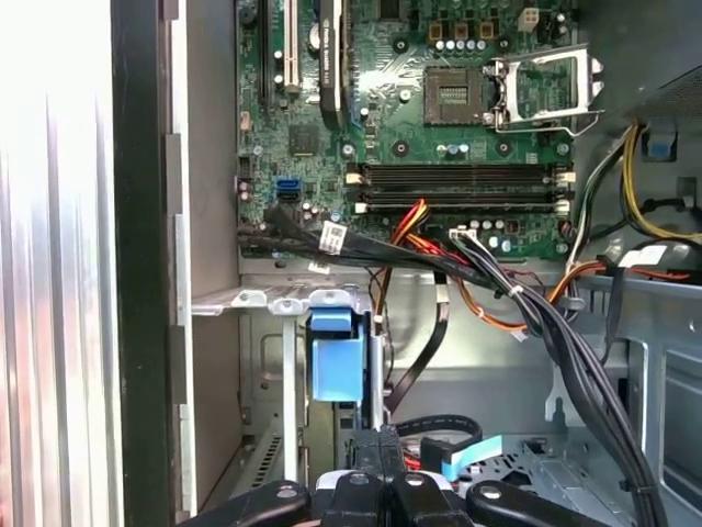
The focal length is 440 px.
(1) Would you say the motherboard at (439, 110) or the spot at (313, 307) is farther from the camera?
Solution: The motherboard at (439, 110) is further.
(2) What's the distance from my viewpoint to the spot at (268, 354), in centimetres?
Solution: Around 34.0 cm.
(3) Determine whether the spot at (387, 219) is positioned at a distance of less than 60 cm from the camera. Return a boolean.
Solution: True
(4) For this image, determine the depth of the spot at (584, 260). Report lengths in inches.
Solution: About 12.9 in.
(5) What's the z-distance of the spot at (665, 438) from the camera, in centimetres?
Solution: Depth: 25.7 cm.
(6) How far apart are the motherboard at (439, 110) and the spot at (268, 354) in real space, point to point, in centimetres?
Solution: It comes to 22.4 cm.
